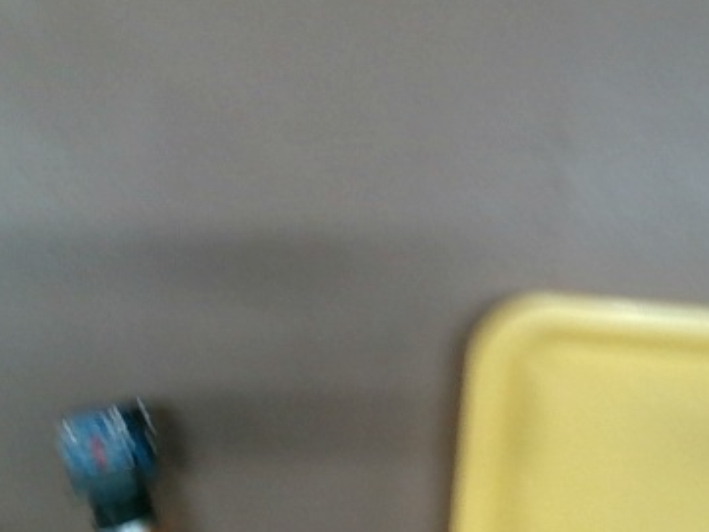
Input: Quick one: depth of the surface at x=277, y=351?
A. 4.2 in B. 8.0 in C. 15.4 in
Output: C. 15.4 in
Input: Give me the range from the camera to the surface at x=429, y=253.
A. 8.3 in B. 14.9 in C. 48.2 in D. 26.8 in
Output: B. 14.9 in
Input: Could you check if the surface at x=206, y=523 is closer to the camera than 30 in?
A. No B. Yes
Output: B. Yes
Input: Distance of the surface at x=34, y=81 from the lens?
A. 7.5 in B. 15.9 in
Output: B. 15.9 in
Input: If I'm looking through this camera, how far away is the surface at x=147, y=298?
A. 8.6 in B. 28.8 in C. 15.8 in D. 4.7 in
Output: C. 15.8 in
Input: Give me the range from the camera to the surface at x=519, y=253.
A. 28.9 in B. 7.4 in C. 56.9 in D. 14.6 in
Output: D. 14.6 in
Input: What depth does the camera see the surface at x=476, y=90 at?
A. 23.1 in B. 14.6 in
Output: B. 14.6 in
